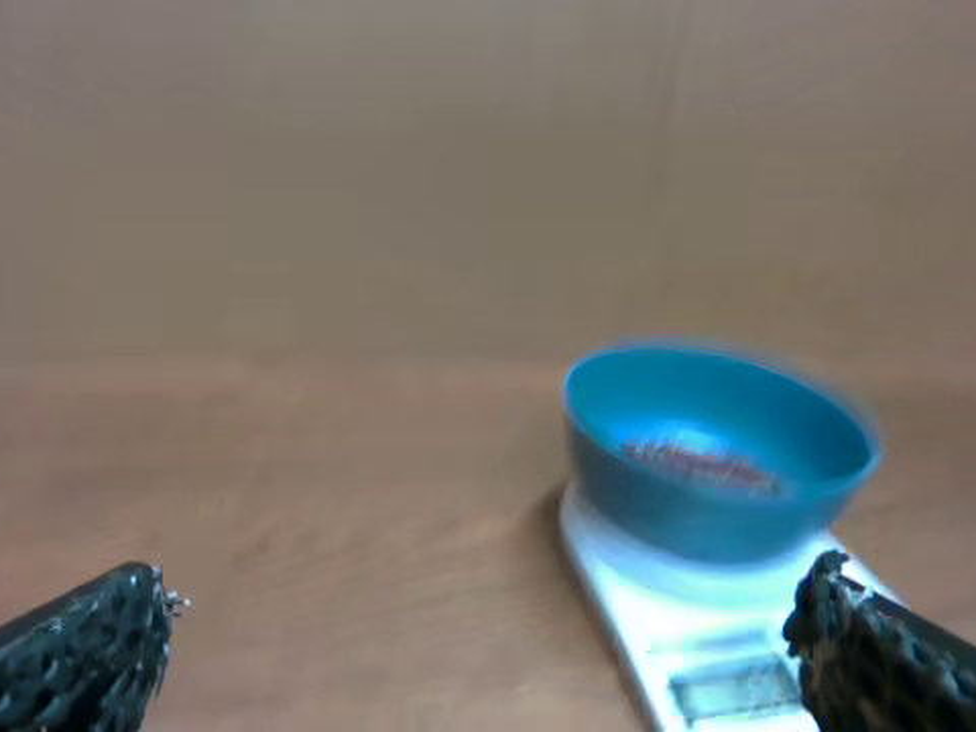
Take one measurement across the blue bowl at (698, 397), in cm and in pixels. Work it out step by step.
True size ≈ 15.3 cm
Opposite edges: (566, 403), (845, 504)
Size in the image = √((845 - 566)² + (504 - 403)²) = 297 px
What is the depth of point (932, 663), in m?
0.070
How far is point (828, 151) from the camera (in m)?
0.634
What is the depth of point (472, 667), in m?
0.319
